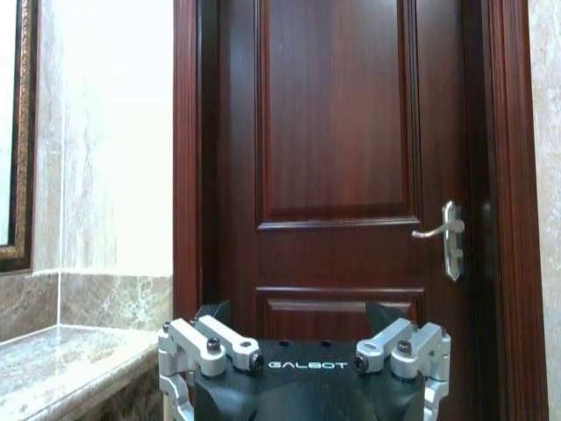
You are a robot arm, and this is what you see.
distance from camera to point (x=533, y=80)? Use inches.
It's roughly 23.0 in from the lens.
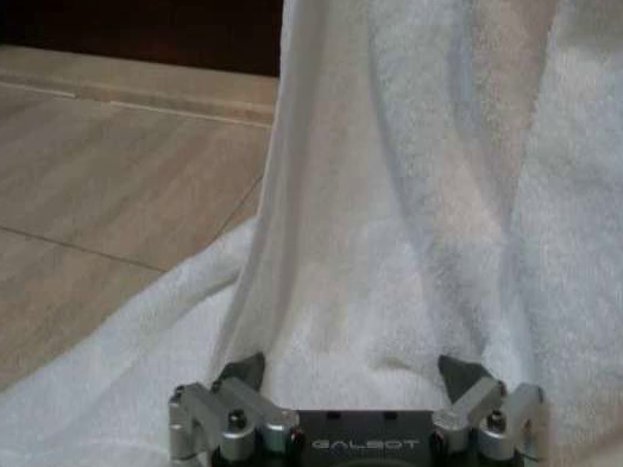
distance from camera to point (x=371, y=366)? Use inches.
It's roughly 8.2 in from the lens.
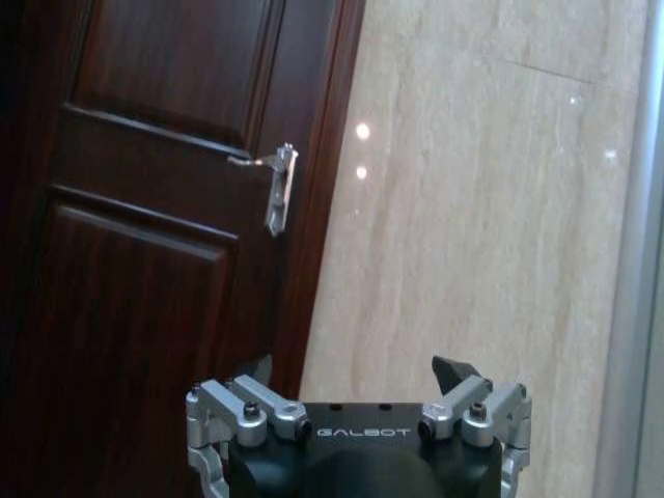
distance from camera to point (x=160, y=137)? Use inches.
It's roughly 27.5 in from the lens.
